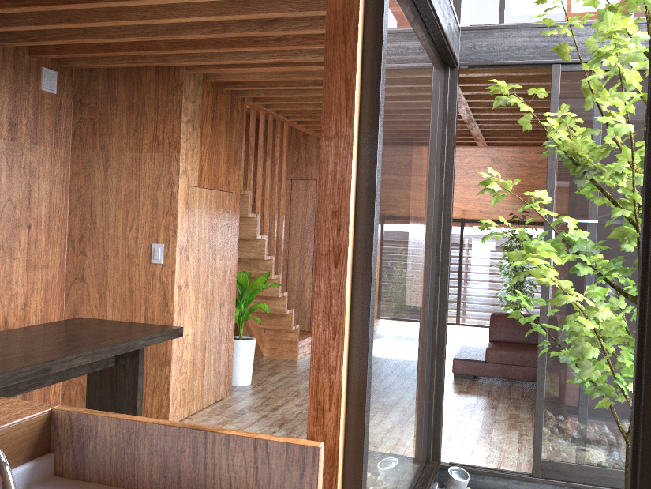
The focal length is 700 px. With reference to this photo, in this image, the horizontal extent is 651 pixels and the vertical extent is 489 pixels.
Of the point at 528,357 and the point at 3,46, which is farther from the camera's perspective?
the point at 528,357

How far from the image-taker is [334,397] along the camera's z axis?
202 centimetres

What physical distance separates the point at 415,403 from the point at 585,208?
141 cm

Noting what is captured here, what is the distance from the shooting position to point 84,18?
3484mm

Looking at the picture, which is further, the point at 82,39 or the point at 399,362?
the point at 82,39

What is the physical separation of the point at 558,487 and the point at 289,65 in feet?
9.38

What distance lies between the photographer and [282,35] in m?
3.78

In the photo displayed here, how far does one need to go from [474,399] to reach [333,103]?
4191mm

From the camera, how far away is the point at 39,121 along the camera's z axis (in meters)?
4.37

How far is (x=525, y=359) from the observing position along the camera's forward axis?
20.6ft

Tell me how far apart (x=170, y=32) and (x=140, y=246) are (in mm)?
1480

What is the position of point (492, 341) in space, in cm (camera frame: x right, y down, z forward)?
(161, 94, 679)

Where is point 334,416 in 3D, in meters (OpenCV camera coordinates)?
(0.03, 0.50, 2.02)

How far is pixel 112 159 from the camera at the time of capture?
15.1 ft

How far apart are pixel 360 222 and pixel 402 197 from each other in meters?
0.84

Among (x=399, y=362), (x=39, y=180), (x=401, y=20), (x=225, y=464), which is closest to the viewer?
(x=225, y=464)

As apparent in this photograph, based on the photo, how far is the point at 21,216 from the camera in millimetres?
4262

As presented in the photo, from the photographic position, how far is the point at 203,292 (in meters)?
4.87

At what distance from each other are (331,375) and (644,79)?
2693mm

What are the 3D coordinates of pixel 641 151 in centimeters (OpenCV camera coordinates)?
(118, -35, 264)

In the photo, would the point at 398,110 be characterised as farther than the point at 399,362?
No

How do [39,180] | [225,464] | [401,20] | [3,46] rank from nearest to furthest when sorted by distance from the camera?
[225,464] → [401,20] → [3,46] → [39,180]

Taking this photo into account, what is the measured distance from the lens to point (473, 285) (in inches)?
402
